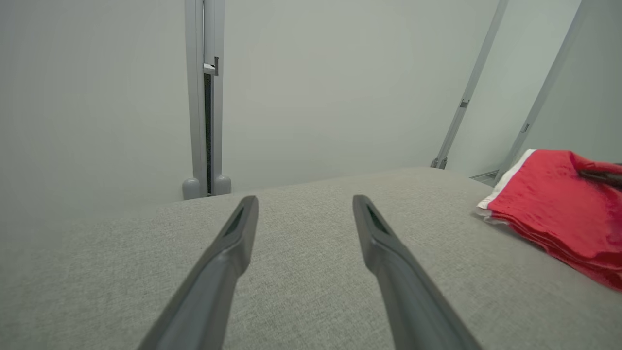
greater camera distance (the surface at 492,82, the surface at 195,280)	surface at 492,82
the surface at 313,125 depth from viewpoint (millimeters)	660
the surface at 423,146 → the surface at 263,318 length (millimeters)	1039
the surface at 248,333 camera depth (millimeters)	135
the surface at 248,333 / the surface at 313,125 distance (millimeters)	583
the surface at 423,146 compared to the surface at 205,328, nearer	surface at 205,328
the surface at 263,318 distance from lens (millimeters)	144
